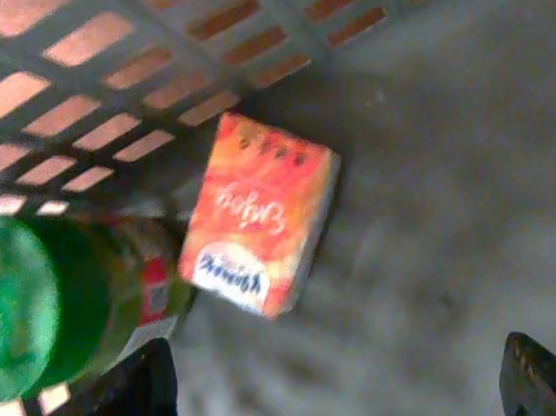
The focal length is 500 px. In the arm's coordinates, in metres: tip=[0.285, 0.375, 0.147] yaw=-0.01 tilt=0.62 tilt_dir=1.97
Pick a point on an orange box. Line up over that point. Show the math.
Orange box: pixel (270, 177)
Going straight down, the gripper lands at: (417, 297)
Offset right in the picture ≈ -0.056 m
Offset up in the picture ≈ 0.049 m
Picture right, in the arm's axes = (cos(yaw), sin(yaw)) = (cos(-0.01), sin(-0.01)) = (1.000, -0.010)
Picture up, in the arm's axes = (-sin(yaw), cos(yaw)) = (0.010, 1.000)
Move = offset right * picture right + offset up * picture up = -0.056 * (1.000, -0.010) + 0.049 * (0.010, 1.000) = (-0.056, 0.050) m
Target = tip + move = (0.285, 0.375) + (-0.056, 0.050) = (0.229, 0.425) m
Length of the move = sqrt((-0.056)^2 + 0.050^2) = 0.075 m
Lined up before the move (within 0.02 m)? 0.075 >= 0.02, so no
